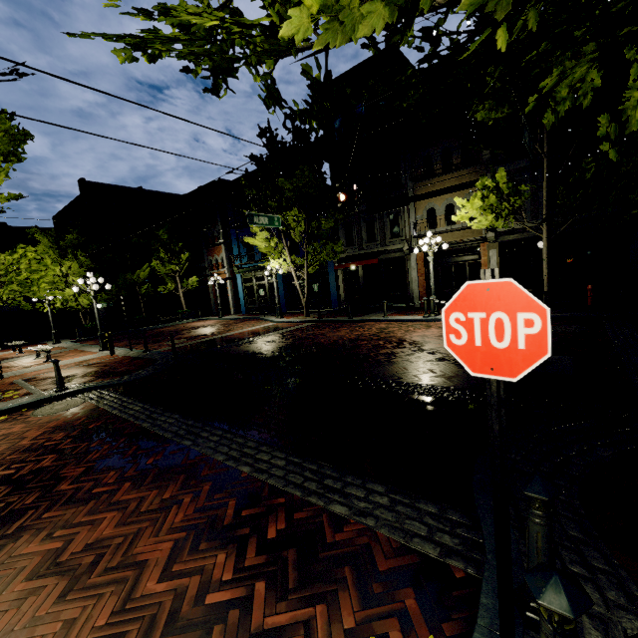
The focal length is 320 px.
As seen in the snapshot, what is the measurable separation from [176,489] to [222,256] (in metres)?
28.2

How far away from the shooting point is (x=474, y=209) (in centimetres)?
1172

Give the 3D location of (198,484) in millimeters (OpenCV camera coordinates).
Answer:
(-1439, 1988, 3820)

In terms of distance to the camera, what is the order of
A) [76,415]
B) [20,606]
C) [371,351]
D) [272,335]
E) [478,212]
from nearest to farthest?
[20,606] → [76,415] → [371,351] → [478,212] → [272,335]

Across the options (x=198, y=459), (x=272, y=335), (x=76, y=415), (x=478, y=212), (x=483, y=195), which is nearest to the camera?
(x=198, y=459)

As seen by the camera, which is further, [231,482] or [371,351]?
[371,351]

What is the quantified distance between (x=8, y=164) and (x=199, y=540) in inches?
378

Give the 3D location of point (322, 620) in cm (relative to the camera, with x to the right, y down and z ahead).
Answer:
(2, 202, 213)

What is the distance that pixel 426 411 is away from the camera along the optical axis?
5.09 meters

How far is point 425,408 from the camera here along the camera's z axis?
520cm

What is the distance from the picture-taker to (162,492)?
3.74 m

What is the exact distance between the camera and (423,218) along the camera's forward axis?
1792 centimetres

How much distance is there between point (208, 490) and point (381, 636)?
236 centimetres

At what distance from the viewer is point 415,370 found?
7.26 metres

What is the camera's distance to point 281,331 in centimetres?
1572

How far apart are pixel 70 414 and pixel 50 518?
422 centimetres

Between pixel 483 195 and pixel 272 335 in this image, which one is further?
pixel 272 335

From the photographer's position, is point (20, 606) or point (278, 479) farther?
point (278, 479)

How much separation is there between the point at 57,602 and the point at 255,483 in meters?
1.81

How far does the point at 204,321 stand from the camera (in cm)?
2661

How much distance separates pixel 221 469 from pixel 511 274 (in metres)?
16.2

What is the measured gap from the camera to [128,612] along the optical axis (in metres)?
2.35

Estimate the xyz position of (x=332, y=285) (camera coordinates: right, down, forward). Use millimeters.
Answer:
(922, -2288, 21859)
